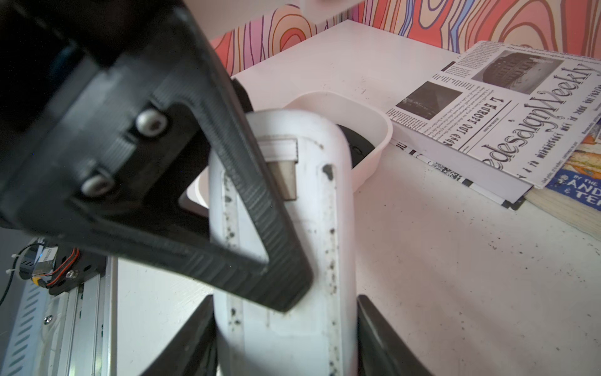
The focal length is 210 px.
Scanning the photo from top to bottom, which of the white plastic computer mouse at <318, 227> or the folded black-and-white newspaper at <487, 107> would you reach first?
The folded black-and-white newspaper
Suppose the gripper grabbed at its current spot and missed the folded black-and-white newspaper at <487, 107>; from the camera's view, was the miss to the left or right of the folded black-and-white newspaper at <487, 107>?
Left
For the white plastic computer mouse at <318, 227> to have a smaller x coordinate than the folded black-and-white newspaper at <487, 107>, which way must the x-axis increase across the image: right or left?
Right
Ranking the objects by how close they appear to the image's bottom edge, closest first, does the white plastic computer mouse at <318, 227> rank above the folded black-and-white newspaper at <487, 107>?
Yes
